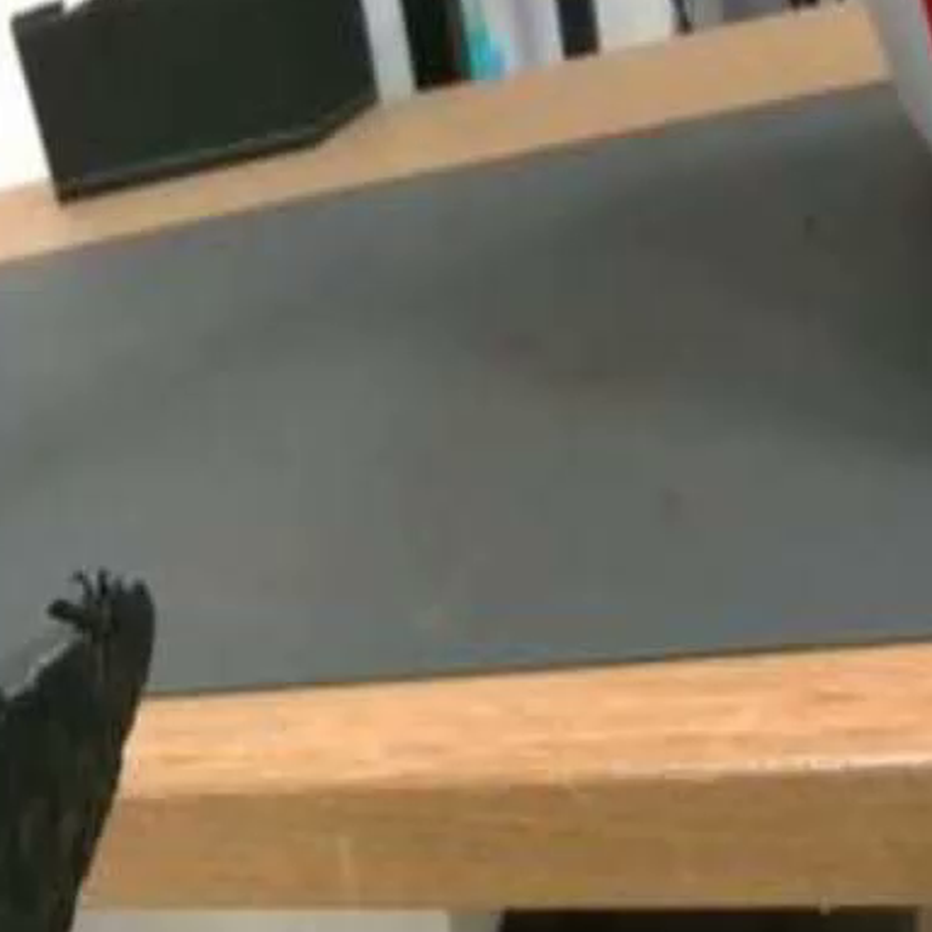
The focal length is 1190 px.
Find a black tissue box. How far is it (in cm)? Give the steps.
Location: (229, 57)
Opposite edges: (35, 108), (363, 22)
Apparent span = √((363 - 35)² + (108 - 22)²) = 339 px
Actual span ≈ 22.5 cm
Depth = focal length × actual span / apparent span = 1190 × 22.5 / 339 = 79.0 cm
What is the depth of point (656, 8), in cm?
195.8
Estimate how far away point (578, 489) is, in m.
0.317
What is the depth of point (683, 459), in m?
0.317
